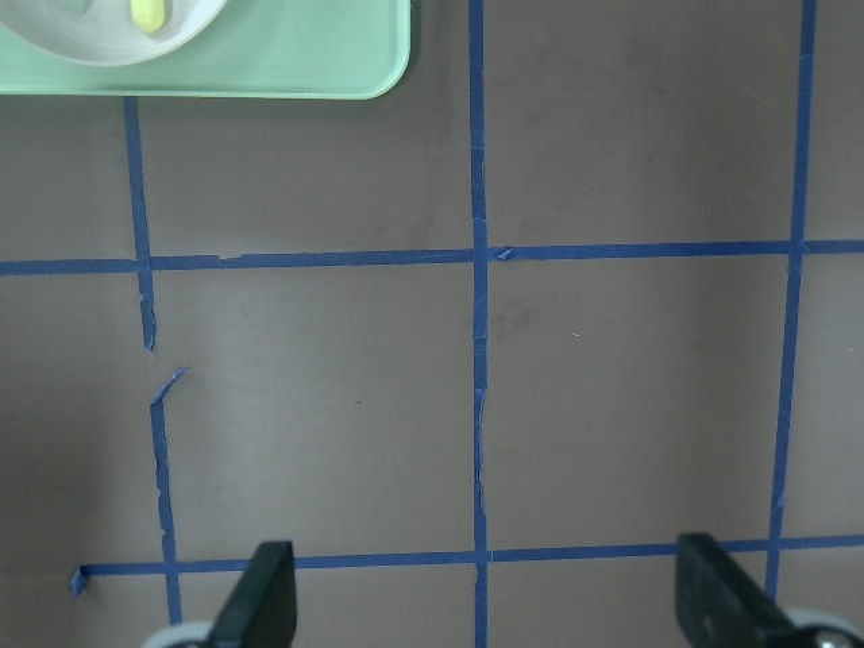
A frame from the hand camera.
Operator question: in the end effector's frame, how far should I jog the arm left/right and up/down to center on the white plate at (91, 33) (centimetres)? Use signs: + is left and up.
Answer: [24.8, 22.8]
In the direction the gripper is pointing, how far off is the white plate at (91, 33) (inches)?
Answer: 11.2
